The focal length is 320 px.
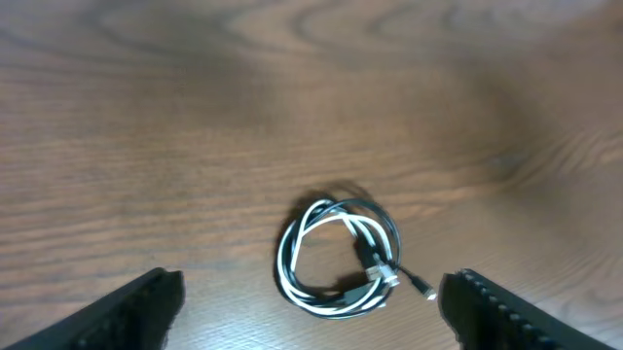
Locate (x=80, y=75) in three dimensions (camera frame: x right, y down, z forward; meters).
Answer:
(-0.206, -0.088, 0.275)

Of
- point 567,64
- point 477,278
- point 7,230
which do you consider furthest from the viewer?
point 567,64

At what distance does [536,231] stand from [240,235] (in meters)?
0.43

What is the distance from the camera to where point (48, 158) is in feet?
0.84

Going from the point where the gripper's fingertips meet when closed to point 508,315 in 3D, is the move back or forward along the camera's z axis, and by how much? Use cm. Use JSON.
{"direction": "back", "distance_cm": 2.4}

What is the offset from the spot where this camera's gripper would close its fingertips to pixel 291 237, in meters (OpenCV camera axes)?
(-0.021, 0.027, 0.213)

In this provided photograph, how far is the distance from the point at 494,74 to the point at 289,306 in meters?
0.45

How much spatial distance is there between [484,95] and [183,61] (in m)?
0.41

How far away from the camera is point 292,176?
13.19 inches

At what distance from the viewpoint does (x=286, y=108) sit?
0.34m

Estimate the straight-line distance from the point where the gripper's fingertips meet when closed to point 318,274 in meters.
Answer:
0.24

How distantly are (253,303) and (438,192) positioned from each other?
0.26m

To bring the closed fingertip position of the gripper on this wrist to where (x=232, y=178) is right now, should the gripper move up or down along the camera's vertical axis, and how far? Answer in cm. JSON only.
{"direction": "up", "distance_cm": 3.1}

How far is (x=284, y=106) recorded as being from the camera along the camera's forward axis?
1.131 ft

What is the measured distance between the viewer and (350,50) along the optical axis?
39.0 centimetres

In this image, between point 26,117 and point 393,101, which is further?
point 393,101

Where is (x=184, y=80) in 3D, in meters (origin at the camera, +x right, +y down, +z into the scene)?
(-0.127, -0.093, 0.309)

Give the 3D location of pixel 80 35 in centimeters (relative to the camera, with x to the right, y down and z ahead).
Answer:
(-21.0, -12.6, 28.0)

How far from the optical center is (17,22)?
26.5cm

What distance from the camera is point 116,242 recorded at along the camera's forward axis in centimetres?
26.6

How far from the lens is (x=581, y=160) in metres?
0.53

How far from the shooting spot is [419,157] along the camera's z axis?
403 millimetres

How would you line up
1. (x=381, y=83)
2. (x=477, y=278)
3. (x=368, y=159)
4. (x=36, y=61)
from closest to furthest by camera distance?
1. (x=477, y=278)
2. (x=36, y=61)
3. (x=368, y=159)
4. (x=381, y=83)

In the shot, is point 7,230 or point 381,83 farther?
point 381,83

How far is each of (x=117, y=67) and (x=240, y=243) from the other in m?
0.20

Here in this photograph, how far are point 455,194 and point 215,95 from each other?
0.32 metres

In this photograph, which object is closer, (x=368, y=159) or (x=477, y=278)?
(x=477, y=278)
